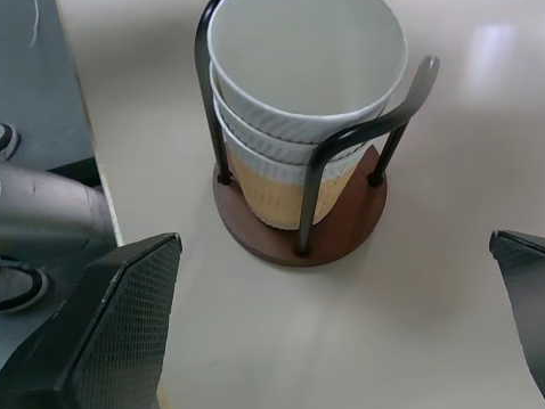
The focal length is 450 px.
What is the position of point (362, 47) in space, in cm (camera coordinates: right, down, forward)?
(3.6, -6.3, 18.0)

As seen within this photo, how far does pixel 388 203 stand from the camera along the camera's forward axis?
27.6cm

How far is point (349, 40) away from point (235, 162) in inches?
2.89

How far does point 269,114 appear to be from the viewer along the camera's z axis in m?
0.152

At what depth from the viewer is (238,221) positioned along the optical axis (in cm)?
26.6

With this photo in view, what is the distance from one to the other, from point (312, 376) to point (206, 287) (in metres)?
0.075

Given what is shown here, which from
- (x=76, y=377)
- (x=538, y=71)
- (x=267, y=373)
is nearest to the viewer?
(x=76, y=377)

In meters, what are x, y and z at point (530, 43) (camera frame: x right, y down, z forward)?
(0.195, -0.122, 0.329)

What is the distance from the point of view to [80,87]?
1.019ft

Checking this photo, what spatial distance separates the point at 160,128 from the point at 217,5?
144mm

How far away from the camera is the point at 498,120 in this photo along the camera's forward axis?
301mm

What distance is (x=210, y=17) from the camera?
17.3 centimetres

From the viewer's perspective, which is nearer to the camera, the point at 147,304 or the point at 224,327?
the point at 147,304

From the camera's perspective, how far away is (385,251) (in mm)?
264

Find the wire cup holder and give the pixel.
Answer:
(317, 154)

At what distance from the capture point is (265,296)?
0.830 feet

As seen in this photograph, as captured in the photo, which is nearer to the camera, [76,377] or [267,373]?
[76,377]

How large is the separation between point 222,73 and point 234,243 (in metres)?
0.130
